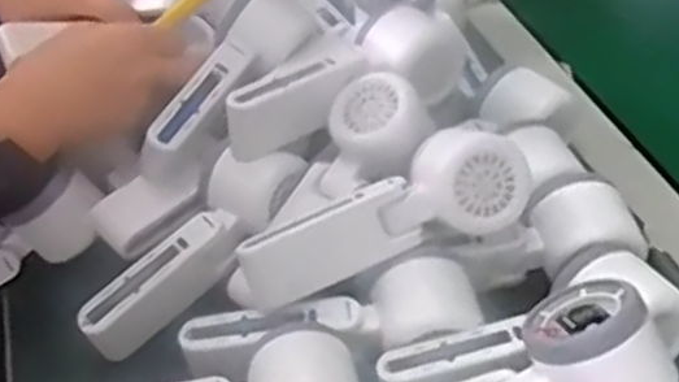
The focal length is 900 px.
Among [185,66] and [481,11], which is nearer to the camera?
[185,66]

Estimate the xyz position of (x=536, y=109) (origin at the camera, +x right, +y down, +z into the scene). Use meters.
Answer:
(0.129, -0.053, 0.601)

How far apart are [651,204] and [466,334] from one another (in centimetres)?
18.1

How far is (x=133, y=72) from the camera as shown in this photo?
0.538 meters

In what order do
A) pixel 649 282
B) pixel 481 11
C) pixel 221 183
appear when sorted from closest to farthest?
pixel 649 282 < pixel 221 183 < pixel 481 11

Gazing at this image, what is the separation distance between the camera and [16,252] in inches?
22.43

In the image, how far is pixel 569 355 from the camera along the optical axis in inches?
16.88

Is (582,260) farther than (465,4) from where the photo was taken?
No

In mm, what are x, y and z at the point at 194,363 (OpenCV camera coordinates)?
(-81, 95, 500)

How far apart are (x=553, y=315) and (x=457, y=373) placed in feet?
0.185

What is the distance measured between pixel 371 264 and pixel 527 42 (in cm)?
30.1

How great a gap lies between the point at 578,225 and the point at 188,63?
0.258m

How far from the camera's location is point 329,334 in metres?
0.491

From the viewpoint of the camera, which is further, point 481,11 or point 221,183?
point 481,11

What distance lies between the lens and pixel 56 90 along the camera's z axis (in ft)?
1.720

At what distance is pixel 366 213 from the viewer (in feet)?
1.662

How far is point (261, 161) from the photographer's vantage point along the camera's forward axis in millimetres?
544

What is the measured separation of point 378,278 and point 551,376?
0.112 metres

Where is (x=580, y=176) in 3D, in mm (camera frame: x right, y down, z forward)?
(144, -9, 554)

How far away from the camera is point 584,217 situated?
526 millimetres

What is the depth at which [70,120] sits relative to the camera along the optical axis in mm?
540

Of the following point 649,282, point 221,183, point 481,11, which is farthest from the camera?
point 481,11

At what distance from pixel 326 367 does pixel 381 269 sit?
7.5 cm
